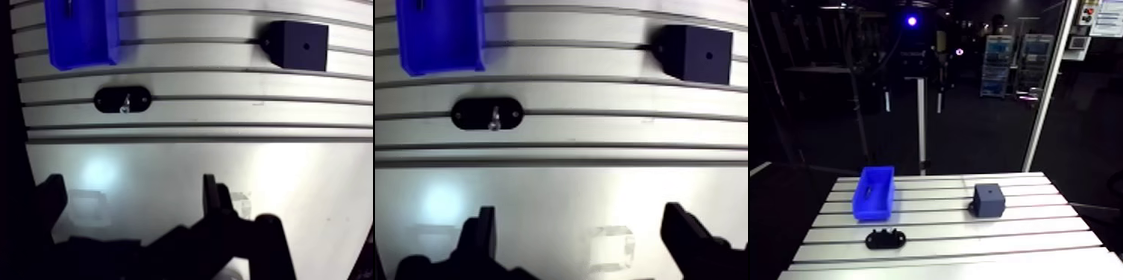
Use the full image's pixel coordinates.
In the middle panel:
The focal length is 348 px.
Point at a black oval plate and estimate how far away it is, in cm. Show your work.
Pixel: (473, 114)
Edges: (450, 113), (524, 113)
Span in the image = 524 − 450 = 74 px
Physical span ≈ 10.6 cm
Distance from the camera = focal length × physical span / span in the image = 348 × 10.6 / 74 = 49.8 cm
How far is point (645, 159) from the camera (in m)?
0.52
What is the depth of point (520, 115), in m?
0.49
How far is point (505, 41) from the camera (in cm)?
46.1
